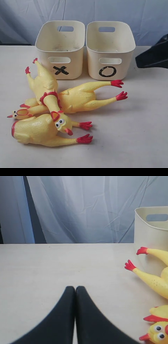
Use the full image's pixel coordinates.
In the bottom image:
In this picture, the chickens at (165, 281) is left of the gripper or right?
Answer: right
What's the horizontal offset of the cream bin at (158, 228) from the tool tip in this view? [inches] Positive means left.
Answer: -7.5
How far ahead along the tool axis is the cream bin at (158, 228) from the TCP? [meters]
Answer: 0.287
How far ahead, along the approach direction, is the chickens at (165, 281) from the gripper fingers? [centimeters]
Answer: 19.8
